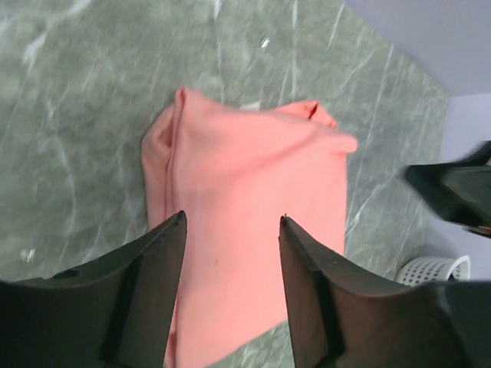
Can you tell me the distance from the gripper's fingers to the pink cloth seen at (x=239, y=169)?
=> 4.2 inches
